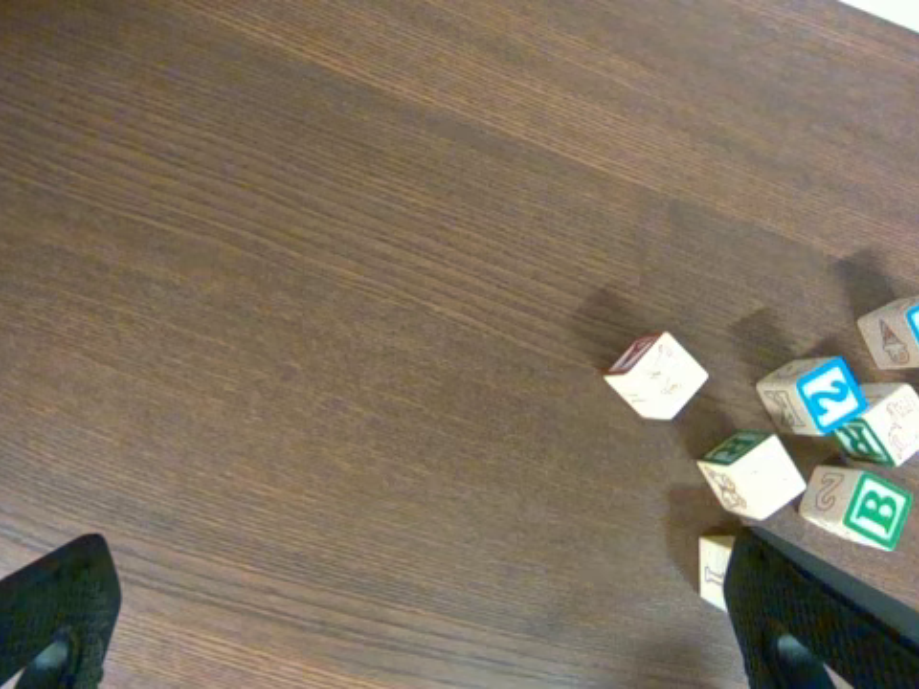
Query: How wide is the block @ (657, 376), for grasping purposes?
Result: around 1.4 inches
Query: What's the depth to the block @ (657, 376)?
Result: around 11.5 inches
